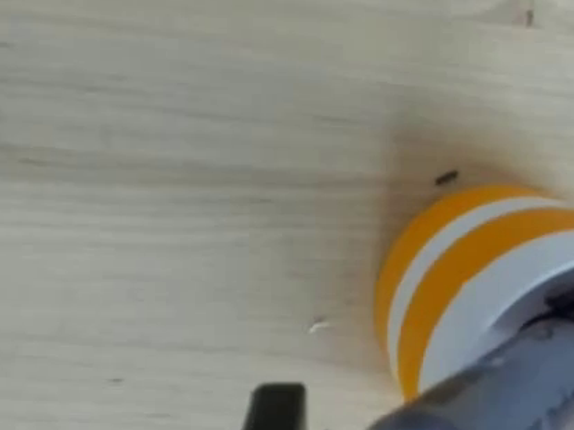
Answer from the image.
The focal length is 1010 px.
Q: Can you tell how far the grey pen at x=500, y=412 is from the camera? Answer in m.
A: 0.155
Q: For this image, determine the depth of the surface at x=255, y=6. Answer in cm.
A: 25.1
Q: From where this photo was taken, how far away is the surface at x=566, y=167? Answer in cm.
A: 27.0
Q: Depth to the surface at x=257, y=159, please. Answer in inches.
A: 10.2
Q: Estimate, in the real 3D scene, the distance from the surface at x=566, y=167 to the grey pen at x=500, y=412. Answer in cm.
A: 13.0
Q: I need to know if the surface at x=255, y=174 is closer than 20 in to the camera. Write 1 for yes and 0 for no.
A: 1
